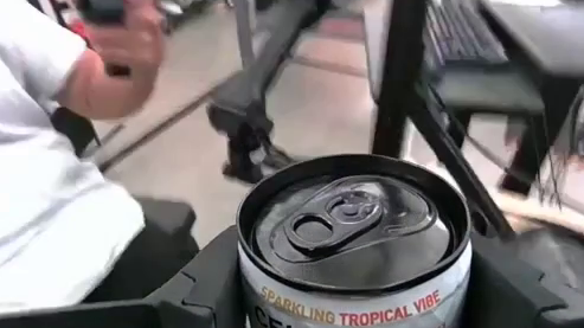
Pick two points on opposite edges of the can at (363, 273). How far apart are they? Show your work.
Actual size ≈ 4.8 cm
Edge pixels: (242, 273), (468, 273)
Size in pixels = 468 - 242 = 226 px
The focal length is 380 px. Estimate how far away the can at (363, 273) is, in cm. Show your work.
Depth = focal length * actual size / size in pixels = 380 * 4.8 / 226 = 8.1 cm
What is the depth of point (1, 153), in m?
0.46
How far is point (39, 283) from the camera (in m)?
0.46
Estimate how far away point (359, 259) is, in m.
0.08
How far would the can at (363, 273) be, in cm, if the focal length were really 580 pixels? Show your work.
Depth = focal length * actual size / size in pixels = 580 * 4.8 / 226 = 12.3 cm
